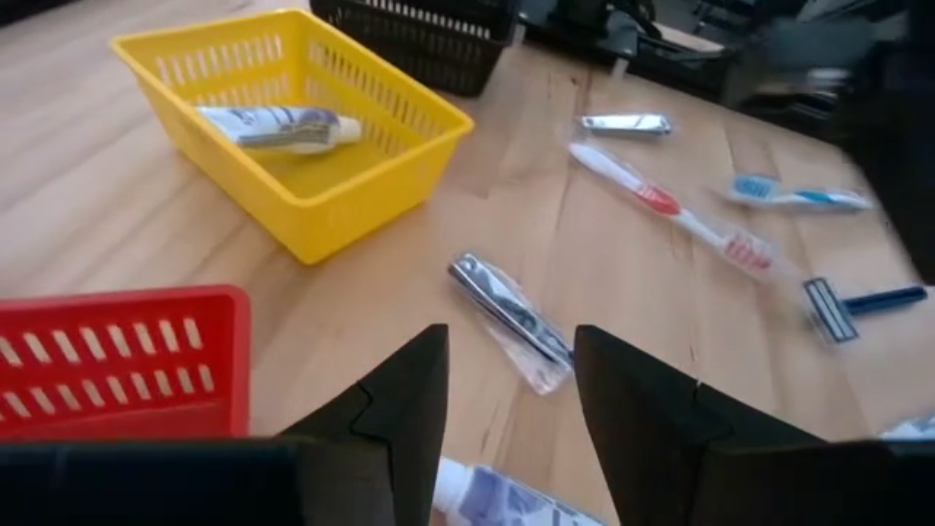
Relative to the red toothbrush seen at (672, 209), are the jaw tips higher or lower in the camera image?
Lower
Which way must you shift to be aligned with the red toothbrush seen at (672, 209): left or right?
Right
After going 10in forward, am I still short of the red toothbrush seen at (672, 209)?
No
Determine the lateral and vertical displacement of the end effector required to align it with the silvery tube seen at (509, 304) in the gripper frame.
Right by 0.3in / down by 1.7in
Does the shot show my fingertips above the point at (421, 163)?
No
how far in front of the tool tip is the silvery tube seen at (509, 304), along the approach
4.6in
